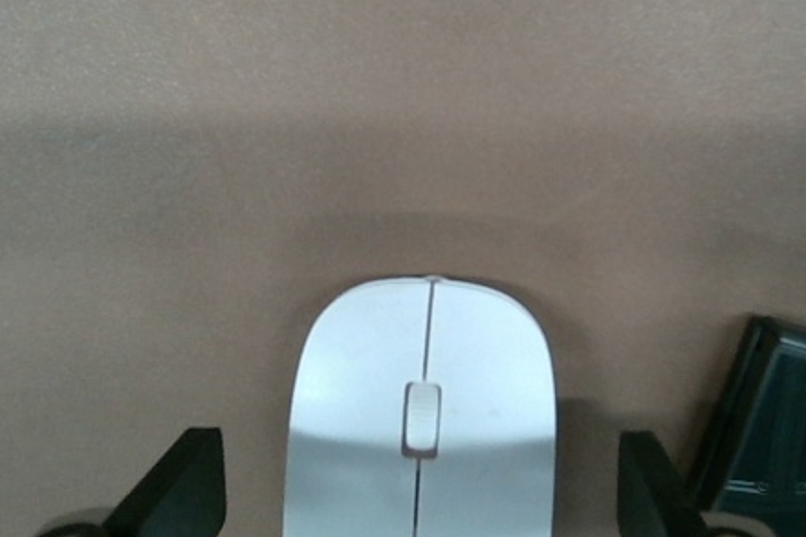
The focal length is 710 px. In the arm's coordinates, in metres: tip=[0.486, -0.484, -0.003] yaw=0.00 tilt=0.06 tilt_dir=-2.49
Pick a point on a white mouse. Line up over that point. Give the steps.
White mouse: pixel (418, 468)
Spot straight below the gripper: (421, 476)
Error right in the image: about 0.002 m
Error up in the image: about 0.011 m
Image right, in the arm's axes = (cos(yaw), sin(yaw)) = (cos(0.00), sin(0.00)) = (1.000, 0.000)
Image up, in the arm's axes = (-sin(yaw), cos(yaw)) = (0.000, 1.000)
Move = error right * image right + error up * image up = 0.002 * (1.000, 0.000) + 0.011 * (0.000, 1.000) = (0.002, 0.011) m
Goal = tip + move = (0.486, -0.484) + (0.002, 0.011) = (0.488, -0.473) m
Distance to move = sqrt(0.002^2 + 0.011^2) = 0.011 m
Lined up before the move (within 0.02 m)? 0.011 < 0.02, so yes
